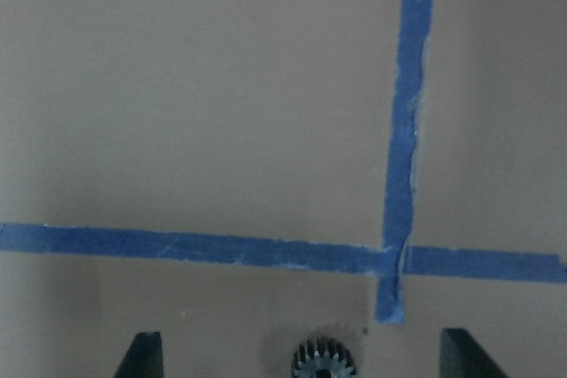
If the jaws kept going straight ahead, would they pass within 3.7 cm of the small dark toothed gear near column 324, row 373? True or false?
true

